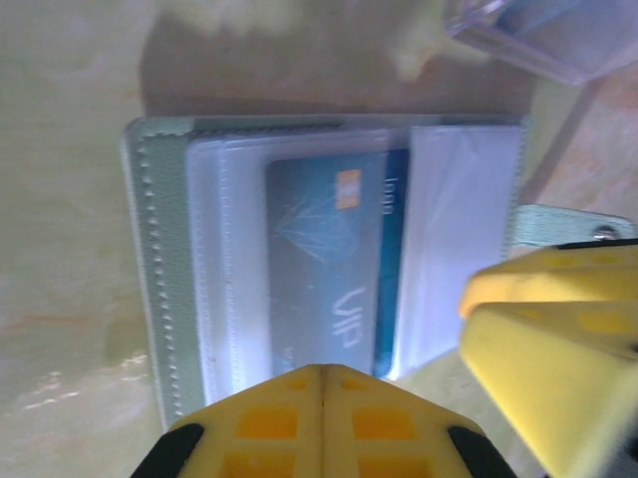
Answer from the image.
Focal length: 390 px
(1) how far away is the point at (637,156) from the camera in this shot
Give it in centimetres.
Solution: 26.9cm
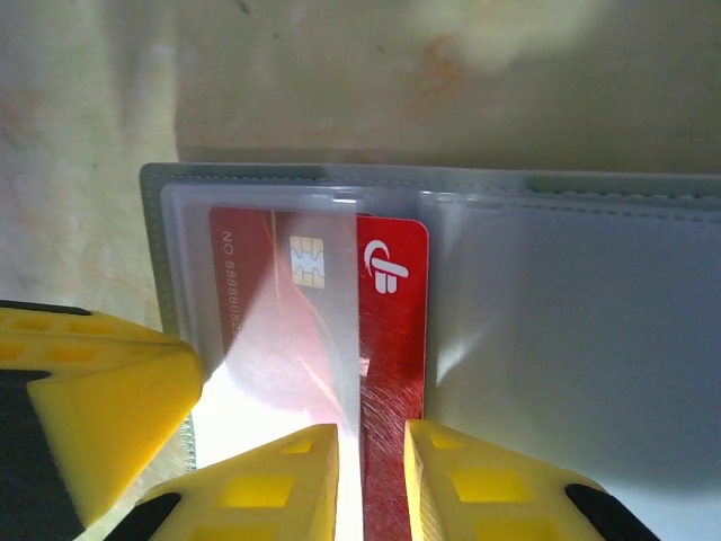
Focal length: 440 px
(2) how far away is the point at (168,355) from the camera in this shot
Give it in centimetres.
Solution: 10.9cm
